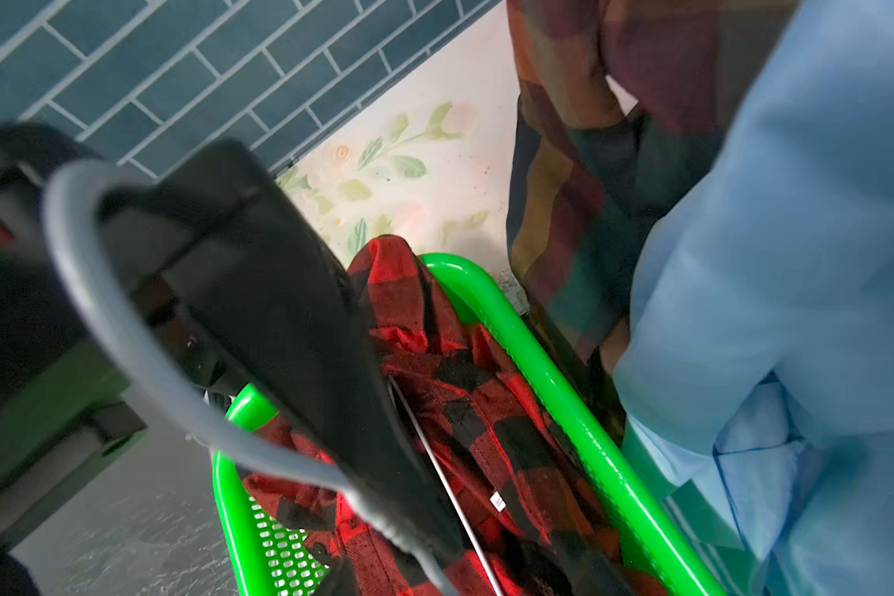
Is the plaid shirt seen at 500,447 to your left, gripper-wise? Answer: No
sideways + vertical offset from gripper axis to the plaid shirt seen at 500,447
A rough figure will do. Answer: Go 2 cm right and 6 cm down.
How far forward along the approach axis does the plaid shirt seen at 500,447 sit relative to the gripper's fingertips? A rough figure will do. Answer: 11 cm more.
